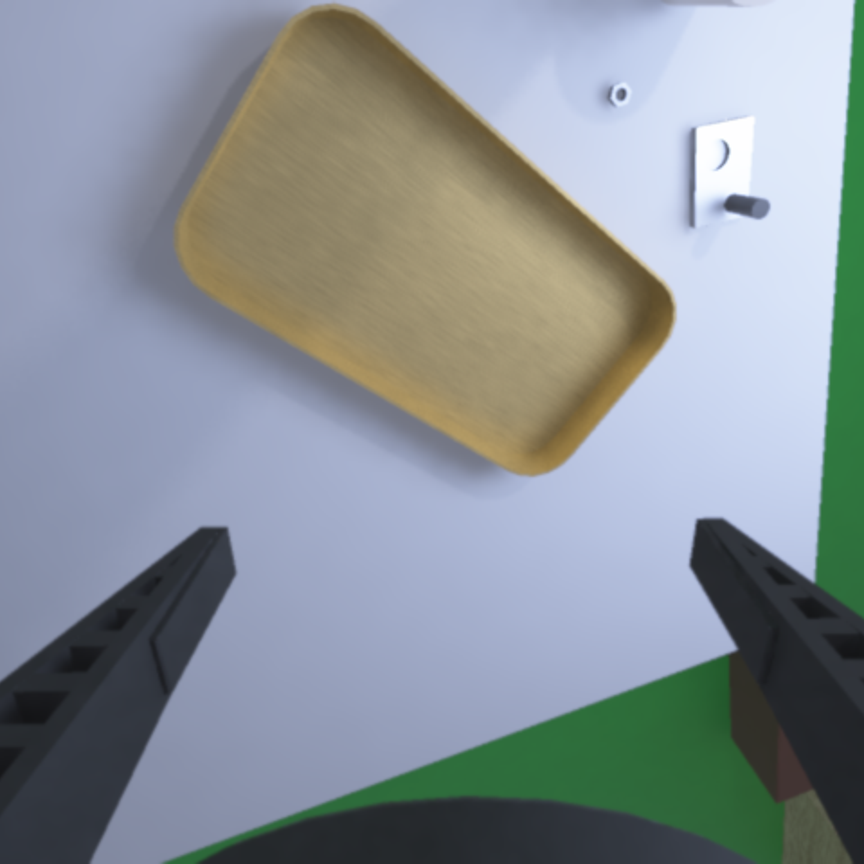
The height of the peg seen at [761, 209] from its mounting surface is 3.4 cm.
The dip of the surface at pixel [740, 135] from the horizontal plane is 0 degrees.
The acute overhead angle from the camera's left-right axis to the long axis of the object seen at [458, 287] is 36 degrees.
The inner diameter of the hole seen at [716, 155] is 2.2 cm.
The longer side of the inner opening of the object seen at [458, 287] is 32.5 cm.
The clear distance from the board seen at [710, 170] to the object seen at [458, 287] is 4.7 cm.
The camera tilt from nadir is 29 degrees.
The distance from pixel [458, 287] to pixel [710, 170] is 20.7 cm.
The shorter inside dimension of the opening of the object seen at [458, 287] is 18.2 cm.
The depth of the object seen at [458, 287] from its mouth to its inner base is 3.4 cm.
